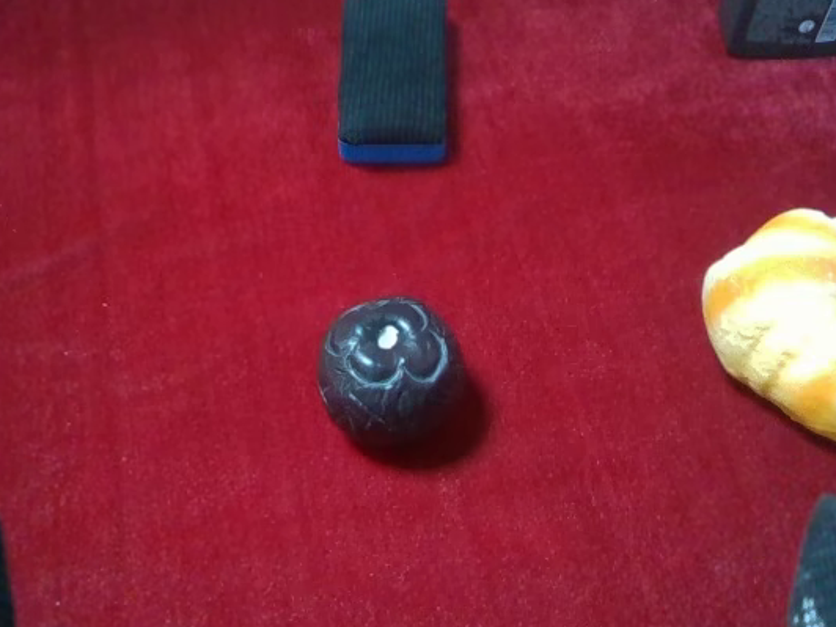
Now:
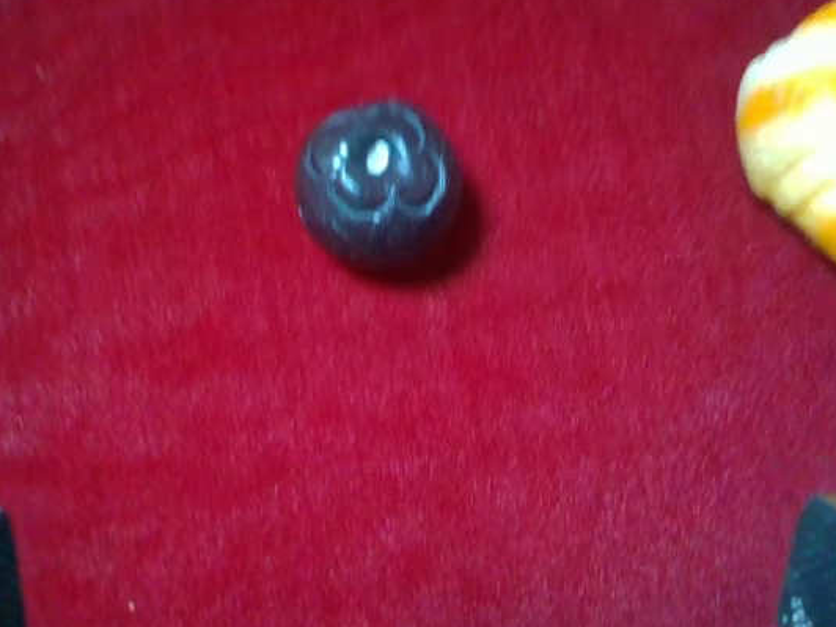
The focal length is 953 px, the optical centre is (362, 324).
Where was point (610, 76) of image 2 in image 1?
[591, 290]
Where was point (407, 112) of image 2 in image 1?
[412, 302]
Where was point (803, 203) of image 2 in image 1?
[773, 375]
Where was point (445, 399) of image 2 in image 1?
[461, 573]
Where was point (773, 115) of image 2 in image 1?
[731, 300]
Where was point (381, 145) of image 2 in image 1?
[390, 328]
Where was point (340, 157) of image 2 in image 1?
[355, 338]
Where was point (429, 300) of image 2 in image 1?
[442, 481]
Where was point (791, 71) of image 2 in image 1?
[740, 263]
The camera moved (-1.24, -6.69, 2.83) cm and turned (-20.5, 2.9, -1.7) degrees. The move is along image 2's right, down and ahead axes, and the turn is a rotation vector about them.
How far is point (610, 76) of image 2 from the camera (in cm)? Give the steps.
Match in image 1: (591, 290)
Lens distortion: small
Corrected for the turn = (591, 290) rotated by (20.5, -2.9, 1.7) degrees = (563, -62)
Shift in y = -62 - 76 = -138 px
Pixels from centre = -62 - 324 = -386 px
Depth = (focal length * move down - pixels from centre * move ahead) / shift = (953 * (-6.69) - (-386) * 2.83) / (-138) = (-6375.57 - (-1092.38)) / (-138) = -5283.19 / (-138) = 38.3 cm
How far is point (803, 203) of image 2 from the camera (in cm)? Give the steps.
Match in image 1: (773, 375)
Lens distortion: small
Corrected for the turn = (773, 375) rotated by (20.5, -2.9, 1.7) degrees = (737, 39)
Shift in y = 39 - 203 = -164 px
Pixels from centre = 39 - 324 = -285 px
Depth = (focal length * move down - pixels from centre * move ahead) / shift = (953 * (-6.69) - (-285) * 2.83) / (-164) = (-6375.57 - (-806.55)) / (-164) = -5569.02 / (-164) = 34.0 cm
